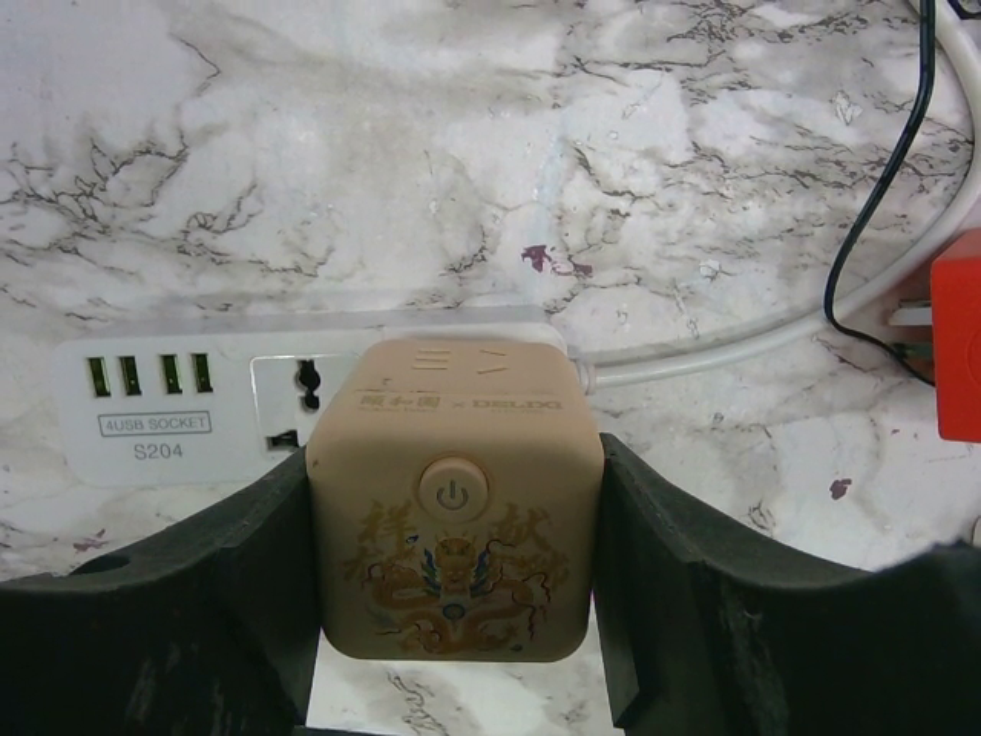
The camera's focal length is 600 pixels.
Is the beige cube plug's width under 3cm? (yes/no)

No

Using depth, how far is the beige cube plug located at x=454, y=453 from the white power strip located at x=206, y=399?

Around 12.9cm

